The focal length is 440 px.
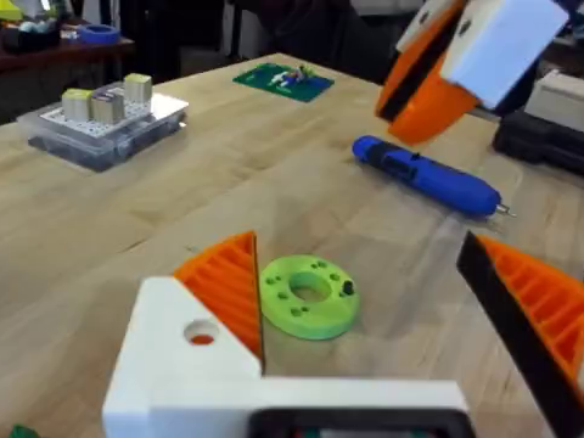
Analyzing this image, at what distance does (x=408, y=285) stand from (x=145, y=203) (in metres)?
0.29

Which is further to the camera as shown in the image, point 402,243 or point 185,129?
point 185,129

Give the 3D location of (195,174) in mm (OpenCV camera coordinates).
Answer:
(-123, -56, 553)

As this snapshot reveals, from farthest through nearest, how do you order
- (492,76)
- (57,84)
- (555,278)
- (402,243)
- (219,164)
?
(57,84) → (219,164) → (402,243) → (492,76) → (555,278)

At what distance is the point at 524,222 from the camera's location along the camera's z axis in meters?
0.59

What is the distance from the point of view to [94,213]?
0.46 m

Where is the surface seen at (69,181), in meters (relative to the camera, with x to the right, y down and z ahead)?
(-0.256, -0.043, 0.494)

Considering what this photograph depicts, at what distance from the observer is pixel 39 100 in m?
2.30

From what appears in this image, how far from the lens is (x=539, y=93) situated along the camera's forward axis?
0.79 m

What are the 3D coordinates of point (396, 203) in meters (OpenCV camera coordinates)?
(0.132, -0.019, 0.580)

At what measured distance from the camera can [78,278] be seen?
37.7cm

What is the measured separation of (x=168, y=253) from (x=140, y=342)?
33.5cm

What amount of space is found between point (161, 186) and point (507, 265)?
0.43 m

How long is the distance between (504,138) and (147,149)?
57.1cm

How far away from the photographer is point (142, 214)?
0.47m

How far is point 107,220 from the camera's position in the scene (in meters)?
0.45

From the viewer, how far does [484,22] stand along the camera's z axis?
0.737 feet

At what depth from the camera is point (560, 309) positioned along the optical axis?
0.13 metres

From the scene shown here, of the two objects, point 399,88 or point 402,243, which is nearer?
point 399,88

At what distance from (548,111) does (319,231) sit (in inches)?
21.04

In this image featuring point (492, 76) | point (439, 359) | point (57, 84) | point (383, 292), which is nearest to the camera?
point (492, 76)

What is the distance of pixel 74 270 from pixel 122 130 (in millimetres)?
230

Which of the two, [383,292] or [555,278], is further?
[383,292]
